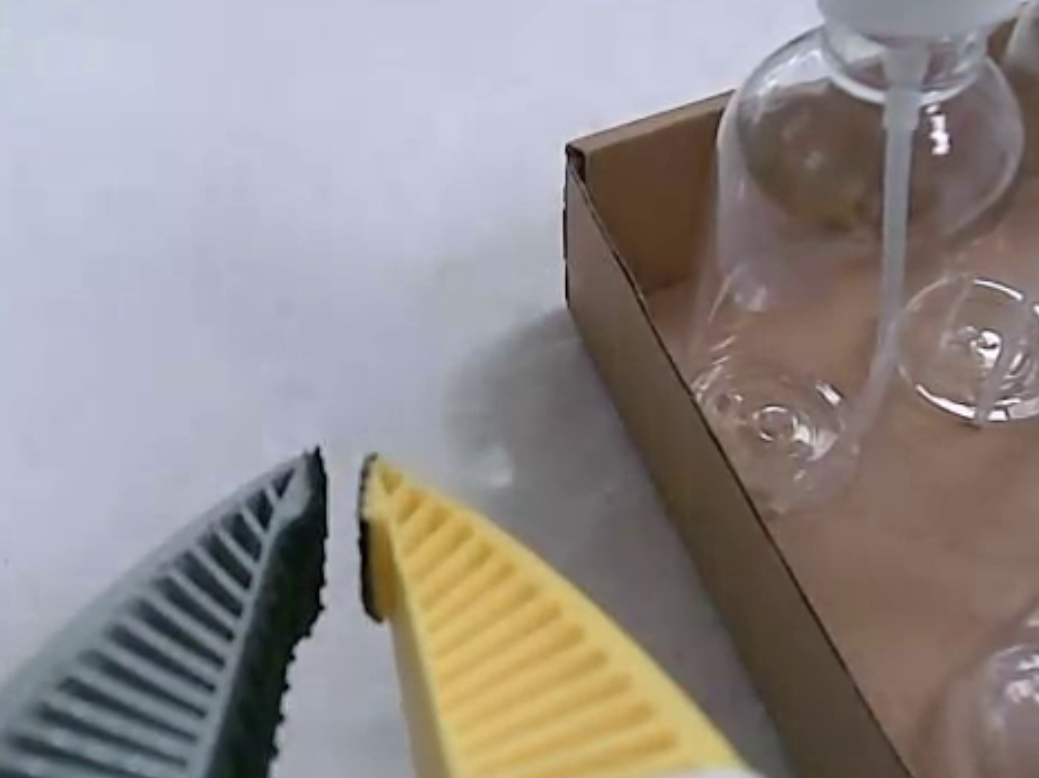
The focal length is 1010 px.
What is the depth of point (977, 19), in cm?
12.3
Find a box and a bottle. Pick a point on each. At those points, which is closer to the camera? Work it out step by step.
Box: pixel (863, 600), depth ≈ 20.0 cm
Bottle: pixel (874, 137), depth ≈ 14.2 cm
Compare the depths: 14.2 < 20.0
Closer to the camera: bottle
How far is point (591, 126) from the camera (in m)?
0.28
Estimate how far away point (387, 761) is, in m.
0.19
